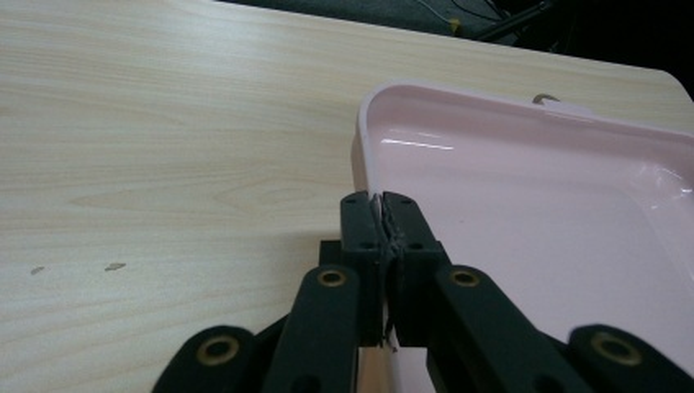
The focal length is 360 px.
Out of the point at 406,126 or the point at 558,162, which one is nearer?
the point at 406,126

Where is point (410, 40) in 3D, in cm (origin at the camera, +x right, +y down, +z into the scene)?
(5.8, -14.4, 32.5)

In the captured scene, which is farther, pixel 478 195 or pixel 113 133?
pixel 113 133

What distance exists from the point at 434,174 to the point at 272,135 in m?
0.12

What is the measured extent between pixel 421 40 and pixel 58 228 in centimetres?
30.9

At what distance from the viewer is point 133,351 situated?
17.0 cm

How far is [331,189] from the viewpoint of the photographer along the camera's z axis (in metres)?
0.24

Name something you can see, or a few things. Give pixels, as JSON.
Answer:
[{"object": "pink lid", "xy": [526, 187]}]

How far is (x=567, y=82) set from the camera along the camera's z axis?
0.37 meters

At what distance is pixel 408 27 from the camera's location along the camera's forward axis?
52.52 inches

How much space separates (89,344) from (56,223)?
0.07 metres

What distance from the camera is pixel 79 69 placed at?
0.722 feet

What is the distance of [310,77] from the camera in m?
0.27

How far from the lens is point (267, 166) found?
231mm

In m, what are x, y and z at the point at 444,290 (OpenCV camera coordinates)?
(0.018, 0.018, 0.067)

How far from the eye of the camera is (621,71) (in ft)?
1.37

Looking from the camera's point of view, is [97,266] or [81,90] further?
[81,90]

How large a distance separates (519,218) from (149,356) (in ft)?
0.66
